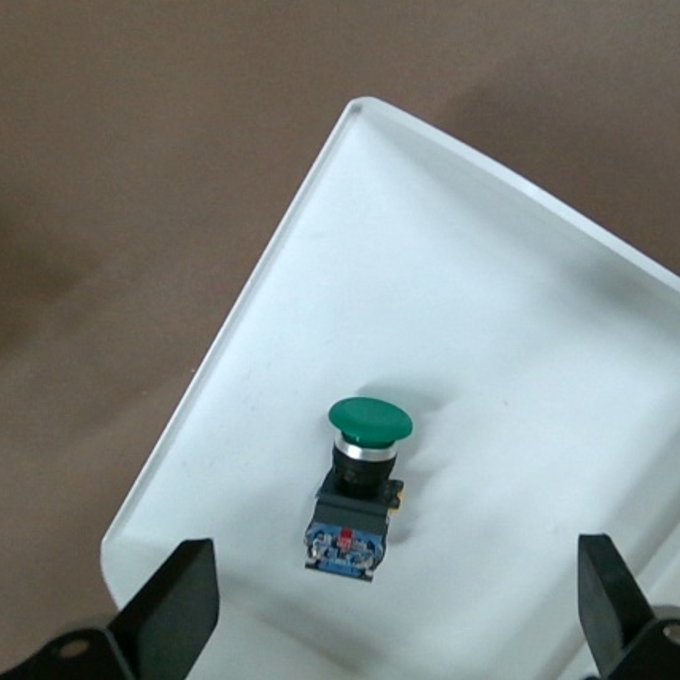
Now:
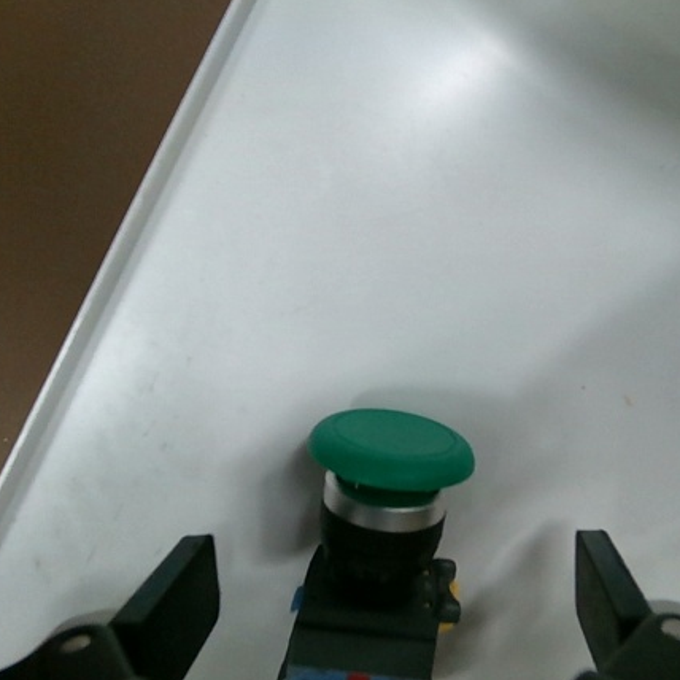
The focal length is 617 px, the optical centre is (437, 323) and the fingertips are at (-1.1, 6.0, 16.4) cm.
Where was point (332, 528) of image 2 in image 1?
[337, 456]
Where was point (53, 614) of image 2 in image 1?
[190, 492]
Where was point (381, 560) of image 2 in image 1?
[361, 474]
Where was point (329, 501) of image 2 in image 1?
[337, 443]
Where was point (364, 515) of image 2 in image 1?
[354, 451]
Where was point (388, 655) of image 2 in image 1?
[363, 521]
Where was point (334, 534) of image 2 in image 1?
[338, 459]
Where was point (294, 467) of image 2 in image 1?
[321, 424]
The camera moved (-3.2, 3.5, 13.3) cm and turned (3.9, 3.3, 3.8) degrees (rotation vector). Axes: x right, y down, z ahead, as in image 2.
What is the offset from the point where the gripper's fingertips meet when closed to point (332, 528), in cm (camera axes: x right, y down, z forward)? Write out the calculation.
In image 1: (337, 456)
Lens distortion: small, but the shift is too small to rely on once the turn is undone
Depth by eye ≈ 15.1 cm
Right of the camera = (x - centre x) * depth / focal length = (332 - 437) * 15.1 / 617 = -2.6 cm
Down from the camera = (y - centre y) * depth / focal length = (528 - 323) * 15.1 / 617 = 5.0 cm
Offset = (right, down, depth) - fingertips = (-2.6, 5.0, 15.1) - (-1.1, 6.0, 16.4) = (-1.5, -1.0, -1.3) cm
Is that point where the fingertips would close? maybe
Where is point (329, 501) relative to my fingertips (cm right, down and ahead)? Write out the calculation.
In image 1: (337, 443)
Lens distortion: small, but the shift is too small to rely on once the turn is undone
Depth by eye ≈ 15.1 cm
Right of the camera = (x - centre x) * depth / focal length = (329 - 437) * 15.1 / 617 = -2.6 cm
Down from the camera = (y - centre y) * depth / focal length = (501 - 323) * 15.1 / 617 = 4.4 cm
Offset = (right, down, depth) - fingertips = (-2.6, 4.4, 15.1) - (-1.1, 6.0, 16.4) = (-1.5, -1.6, -1.3) cm
Is that point where the fingertips would close? maybe
